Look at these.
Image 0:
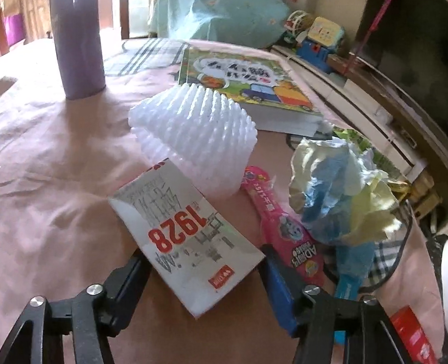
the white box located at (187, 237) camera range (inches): 4
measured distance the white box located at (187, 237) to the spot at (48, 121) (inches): 9
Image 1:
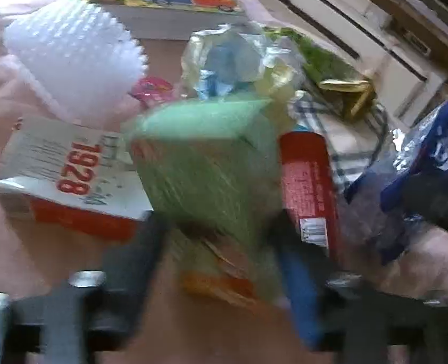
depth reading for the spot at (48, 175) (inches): 5
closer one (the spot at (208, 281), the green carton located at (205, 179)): green carton located at (205, 179)
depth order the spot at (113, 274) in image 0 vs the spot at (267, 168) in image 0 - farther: spot at (267, 168) in image 0
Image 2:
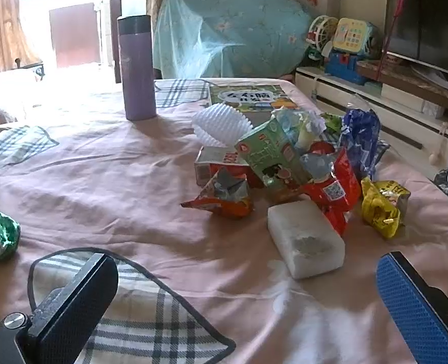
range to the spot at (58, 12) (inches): 114
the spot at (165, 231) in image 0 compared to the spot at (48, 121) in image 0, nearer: spot at (165, 231) in image 0
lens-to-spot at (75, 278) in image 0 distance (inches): 4
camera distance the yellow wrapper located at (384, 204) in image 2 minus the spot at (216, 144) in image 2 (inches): -6
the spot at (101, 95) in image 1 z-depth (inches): 6
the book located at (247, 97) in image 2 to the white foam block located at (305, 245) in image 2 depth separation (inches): 14
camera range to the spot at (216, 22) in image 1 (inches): 10
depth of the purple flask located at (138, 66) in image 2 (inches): 21
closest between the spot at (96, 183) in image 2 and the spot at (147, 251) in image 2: spot at (147, 251) in image 2
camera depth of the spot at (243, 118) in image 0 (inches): 5
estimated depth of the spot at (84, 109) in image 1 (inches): 6
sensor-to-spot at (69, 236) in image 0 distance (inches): 4
